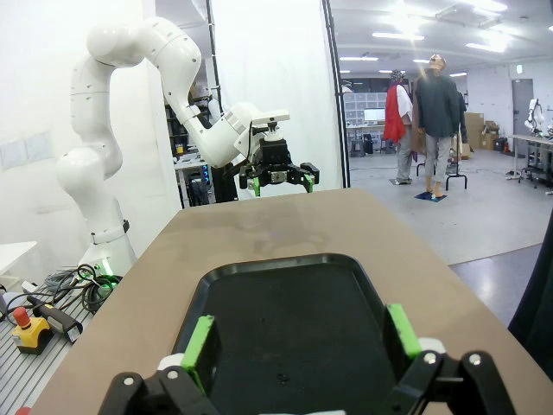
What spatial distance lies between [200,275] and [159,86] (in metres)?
1.512

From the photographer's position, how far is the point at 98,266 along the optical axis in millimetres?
728

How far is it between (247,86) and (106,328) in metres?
2.069

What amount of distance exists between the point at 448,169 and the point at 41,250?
502.2cm

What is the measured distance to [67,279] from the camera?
78.8cm

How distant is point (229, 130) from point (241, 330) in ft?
1.461

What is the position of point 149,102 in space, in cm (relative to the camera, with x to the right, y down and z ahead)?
(-72.8, -65.6, 157.9)

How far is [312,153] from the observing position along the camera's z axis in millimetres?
2295

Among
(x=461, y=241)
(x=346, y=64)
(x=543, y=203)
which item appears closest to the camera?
(x=461, y=241)

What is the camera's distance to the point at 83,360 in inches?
13.09

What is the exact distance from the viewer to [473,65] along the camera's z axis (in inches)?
224.18

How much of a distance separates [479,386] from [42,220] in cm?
238.8

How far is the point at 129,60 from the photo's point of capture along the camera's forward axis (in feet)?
2.048

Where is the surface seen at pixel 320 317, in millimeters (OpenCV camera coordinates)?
(59, 133, 393)

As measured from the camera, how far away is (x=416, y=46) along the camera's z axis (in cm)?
495.3

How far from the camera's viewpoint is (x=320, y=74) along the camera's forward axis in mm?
2136

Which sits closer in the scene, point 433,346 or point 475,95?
point 433,346

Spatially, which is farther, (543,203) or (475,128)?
(475,128)

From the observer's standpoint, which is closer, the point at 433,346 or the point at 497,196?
the point at 433,346

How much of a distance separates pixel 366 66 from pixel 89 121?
6.081m

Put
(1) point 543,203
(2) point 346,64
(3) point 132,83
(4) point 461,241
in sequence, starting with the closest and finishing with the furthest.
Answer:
1. (3) point 132,83
2. (4) point 461,241
3. (1) point 543,203
4. (2) point 346,64

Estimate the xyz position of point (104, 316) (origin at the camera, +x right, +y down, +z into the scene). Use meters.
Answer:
(-0.280, 0.161, 0.434)

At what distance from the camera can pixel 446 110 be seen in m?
3.083
